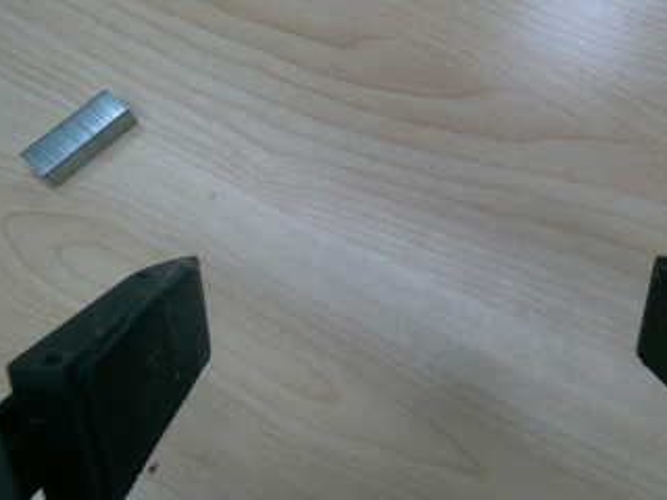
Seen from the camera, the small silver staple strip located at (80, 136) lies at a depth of 15 centimetres.
